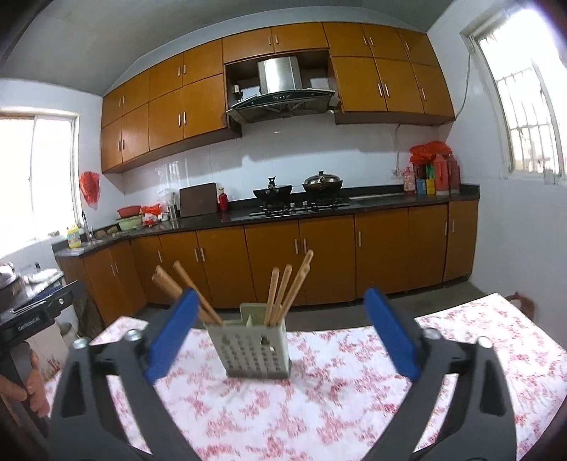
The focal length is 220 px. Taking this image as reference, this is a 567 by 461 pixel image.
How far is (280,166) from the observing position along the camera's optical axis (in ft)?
6.32

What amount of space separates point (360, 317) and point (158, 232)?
168.7 cm

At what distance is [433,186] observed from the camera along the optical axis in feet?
5.11

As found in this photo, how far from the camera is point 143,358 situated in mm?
61

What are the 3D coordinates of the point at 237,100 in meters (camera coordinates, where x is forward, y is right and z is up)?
(1.767, -0.422, 1.244)

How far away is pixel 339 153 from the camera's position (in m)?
1.84

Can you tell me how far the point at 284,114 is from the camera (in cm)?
171.7

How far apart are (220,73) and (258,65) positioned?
0.33 meters

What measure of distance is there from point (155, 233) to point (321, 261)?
133.1 centimetres

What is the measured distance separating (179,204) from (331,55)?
2023 mm

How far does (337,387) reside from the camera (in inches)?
12.05

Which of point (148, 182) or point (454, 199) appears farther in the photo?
point (148, 182)

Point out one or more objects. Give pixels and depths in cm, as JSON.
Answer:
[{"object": "floral tablecloth", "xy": [354, 407], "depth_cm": 25.3}, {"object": "perforated holder", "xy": [255, 350], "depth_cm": 32.8}, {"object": "chopsticks", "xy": [292, 294], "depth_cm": 26.4}]

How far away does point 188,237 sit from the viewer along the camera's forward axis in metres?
1.55

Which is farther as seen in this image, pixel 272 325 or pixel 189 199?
pixel 189 199

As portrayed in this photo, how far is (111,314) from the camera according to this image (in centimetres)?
127.2

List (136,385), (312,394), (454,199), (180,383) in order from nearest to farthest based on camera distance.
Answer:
(136,385), (312,394), (180,383), (454,199)

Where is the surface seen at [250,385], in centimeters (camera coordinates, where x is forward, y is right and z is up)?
(33.2, -6.1, -29.0)
